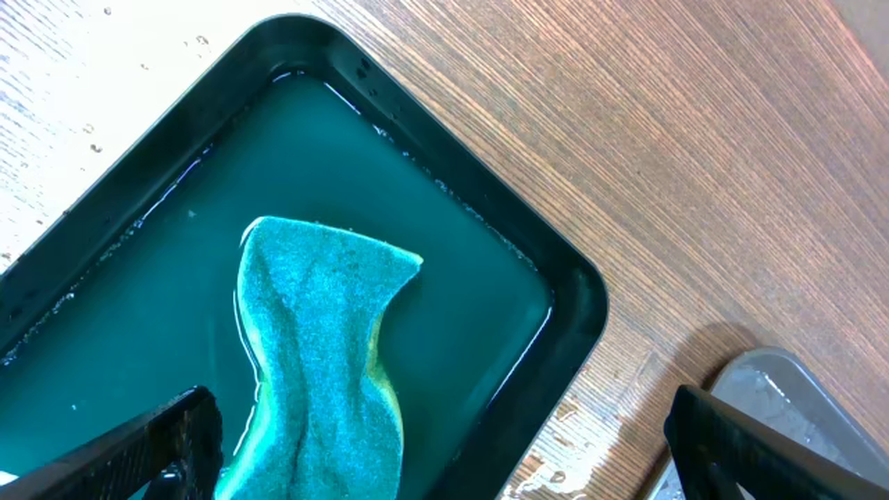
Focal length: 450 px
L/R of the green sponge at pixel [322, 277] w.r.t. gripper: Left.
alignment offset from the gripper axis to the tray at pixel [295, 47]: Left 6.1 centimeters, then up 6.6 centimeters.
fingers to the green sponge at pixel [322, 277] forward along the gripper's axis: 7.9 centimeters.
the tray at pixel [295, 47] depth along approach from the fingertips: 12.9 centimeters.
